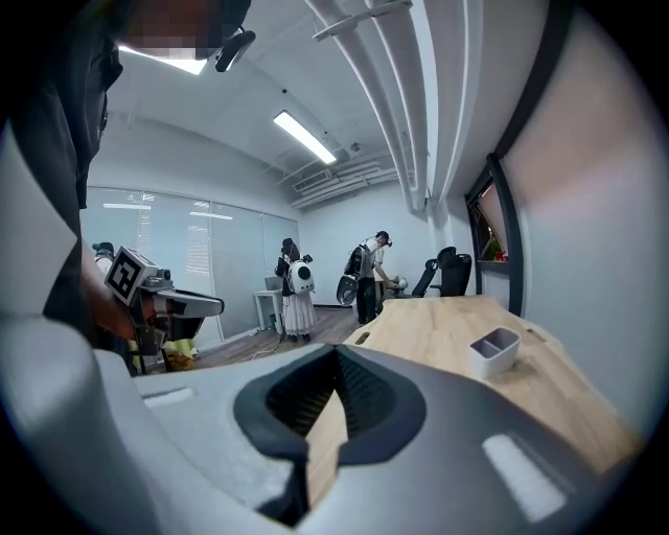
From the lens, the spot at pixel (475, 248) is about 159 centimeters away.
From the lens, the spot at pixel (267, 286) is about 272 centimeters away.
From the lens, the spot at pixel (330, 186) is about 313 centimeters away.
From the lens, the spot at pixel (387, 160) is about 273 centimeters away.
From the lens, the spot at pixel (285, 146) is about 240 centimeters away.
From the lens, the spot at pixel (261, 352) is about 186 centimeters away.
